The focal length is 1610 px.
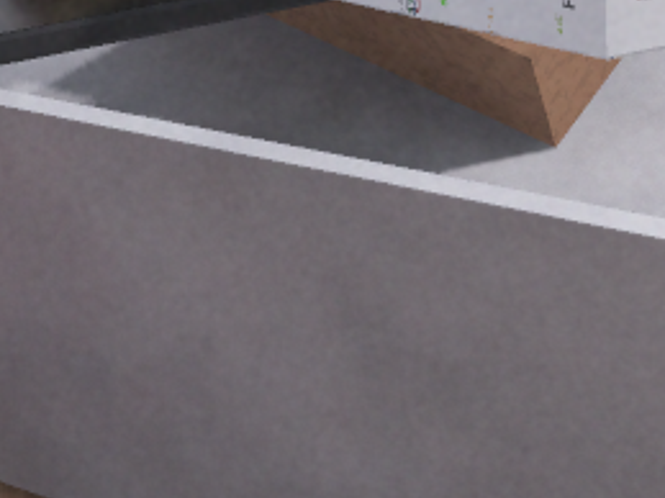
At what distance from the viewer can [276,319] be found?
1.087 ft

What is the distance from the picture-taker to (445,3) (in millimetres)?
353

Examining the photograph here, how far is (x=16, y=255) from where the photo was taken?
1.187 feet

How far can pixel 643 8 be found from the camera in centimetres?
30.7

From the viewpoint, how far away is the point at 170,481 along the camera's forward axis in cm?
38.1

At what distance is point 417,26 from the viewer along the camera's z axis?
510 mm

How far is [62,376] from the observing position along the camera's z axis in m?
0.379
